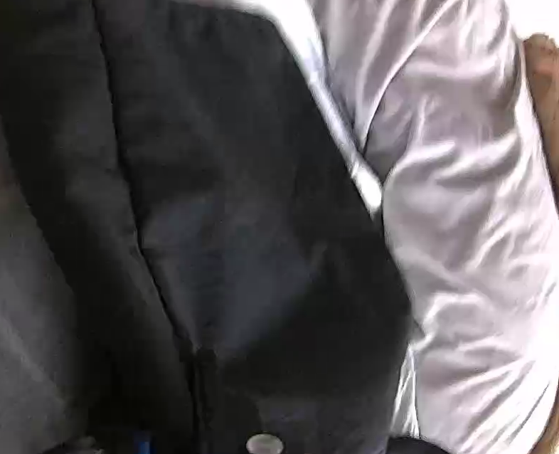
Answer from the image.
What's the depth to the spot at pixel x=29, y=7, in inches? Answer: 4.6 in.
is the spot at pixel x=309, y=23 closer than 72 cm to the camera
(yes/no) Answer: Yes.
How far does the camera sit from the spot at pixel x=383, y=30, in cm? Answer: 33.5 cm.
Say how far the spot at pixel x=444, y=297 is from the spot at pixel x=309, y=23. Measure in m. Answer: 0.275 m.
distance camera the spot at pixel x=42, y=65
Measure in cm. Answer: 11.4 cm.
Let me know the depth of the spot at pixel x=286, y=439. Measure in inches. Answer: 3.1 in.
